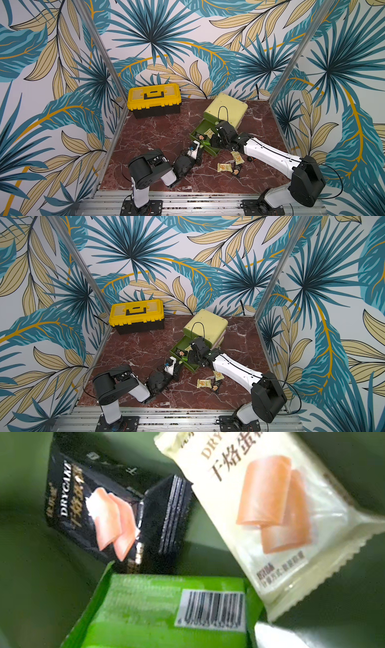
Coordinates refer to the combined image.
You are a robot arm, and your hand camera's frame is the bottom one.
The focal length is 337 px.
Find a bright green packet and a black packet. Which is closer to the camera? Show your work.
Bright green packet: pixel (159, 640), depth ≈ 11.8 cm
Black packet: pixel (107, 501), depth ≈ 14.6 cm
Compare the depths: 11.8 < 14.6
Closer to the camera: bright green packet
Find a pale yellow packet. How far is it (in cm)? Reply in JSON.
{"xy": [266, 491], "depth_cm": 12.0}
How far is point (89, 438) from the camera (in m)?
0.167
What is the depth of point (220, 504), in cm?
13.2
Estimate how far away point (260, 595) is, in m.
0.126
